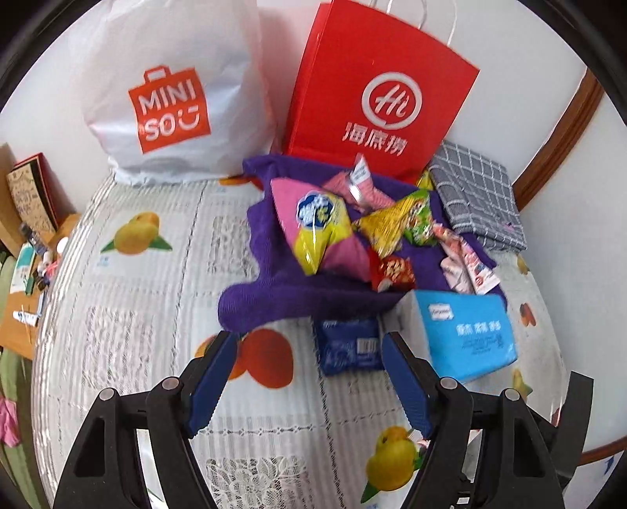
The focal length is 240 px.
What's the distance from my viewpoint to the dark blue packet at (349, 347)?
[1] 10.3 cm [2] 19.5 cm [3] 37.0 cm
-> [2] 19.5 cm
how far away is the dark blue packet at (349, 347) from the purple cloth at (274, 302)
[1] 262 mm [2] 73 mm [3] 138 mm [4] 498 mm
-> [2] 73 mm
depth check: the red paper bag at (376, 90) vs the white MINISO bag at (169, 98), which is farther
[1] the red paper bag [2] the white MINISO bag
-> [1] the red paper bag
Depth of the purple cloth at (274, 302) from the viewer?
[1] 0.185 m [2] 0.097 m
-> [1] 0.185 m
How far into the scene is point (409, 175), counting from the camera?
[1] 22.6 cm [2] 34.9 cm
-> [2] 34.9 cm
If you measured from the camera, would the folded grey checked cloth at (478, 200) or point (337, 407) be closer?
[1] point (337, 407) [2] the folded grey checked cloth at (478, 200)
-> [1] point (337, 407)
